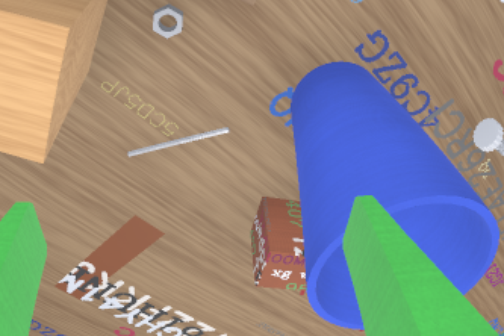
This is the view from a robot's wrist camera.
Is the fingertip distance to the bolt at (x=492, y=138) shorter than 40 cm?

yes

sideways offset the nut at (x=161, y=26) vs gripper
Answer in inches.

0.5 in to the left

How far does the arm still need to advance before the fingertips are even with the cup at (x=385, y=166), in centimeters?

3.2 cm

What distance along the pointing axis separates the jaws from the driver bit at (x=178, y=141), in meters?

0.125 m

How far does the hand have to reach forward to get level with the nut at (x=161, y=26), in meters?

0.124 m

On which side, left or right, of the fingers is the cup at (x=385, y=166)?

right

